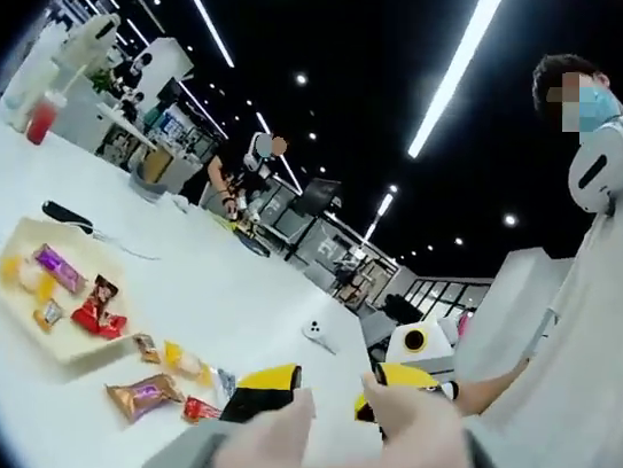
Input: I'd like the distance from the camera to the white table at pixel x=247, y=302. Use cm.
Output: about 61.3 cm
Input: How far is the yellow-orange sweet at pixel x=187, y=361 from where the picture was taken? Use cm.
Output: about 23.3 cm
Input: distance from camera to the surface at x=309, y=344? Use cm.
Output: about 62.0 cm
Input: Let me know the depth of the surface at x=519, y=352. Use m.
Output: about 1.360 m
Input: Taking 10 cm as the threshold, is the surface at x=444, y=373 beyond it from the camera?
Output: yes
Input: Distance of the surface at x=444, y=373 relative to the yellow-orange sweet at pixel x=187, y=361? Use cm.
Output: about 29.2 cm
